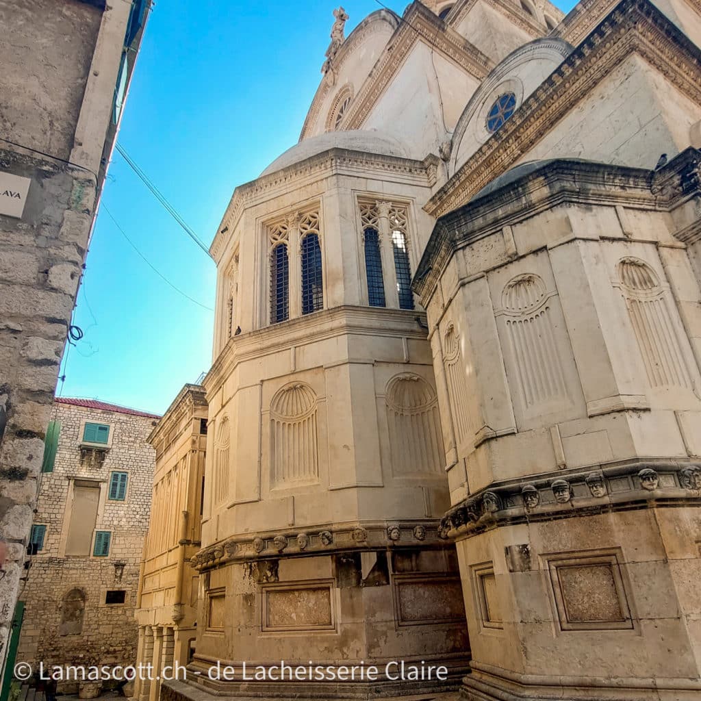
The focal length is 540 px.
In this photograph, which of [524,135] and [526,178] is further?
[524,135]

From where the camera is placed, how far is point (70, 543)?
2720cm

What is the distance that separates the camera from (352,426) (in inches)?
424

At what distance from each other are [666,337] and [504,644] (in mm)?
4607

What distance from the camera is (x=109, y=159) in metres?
7.23

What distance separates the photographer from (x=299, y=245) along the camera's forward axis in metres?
13.5

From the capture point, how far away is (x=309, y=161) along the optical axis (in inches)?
543

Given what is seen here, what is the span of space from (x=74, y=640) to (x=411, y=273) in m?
24.8

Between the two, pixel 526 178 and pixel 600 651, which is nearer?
pixel 600 651

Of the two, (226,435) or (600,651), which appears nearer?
(600,651)

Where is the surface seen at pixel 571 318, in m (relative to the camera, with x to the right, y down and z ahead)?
(3.06, -0.44, 7.52)

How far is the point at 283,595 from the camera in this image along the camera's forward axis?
1002cm

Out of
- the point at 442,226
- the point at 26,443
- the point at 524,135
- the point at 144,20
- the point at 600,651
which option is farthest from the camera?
the point at 524,135

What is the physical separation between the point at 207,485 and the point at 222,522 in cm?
209

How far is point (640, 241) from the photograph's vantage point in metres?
8.06

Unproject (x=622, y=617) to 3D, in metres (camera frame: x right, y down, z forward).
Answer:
(3.04, 2.98, 6.06)

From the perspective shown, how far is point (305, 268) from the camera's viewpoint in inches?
524

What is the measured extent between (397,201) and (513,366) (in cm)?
738

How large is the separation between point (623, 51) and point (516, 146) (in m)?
2.65

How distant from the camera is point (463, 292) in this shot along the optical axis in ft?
28.9

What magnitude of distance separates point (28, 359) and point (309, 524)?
261 inches

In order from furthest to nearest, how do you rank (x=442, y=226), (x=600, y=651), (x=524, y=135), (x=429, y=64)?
(x=429, y=64) > (x=524, y=135) > (x=442, y=226) > (x=600, y=651)

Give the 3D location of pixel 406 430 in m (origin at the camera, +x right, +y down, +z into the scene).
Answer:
(1.17, 1.67, 11.25)
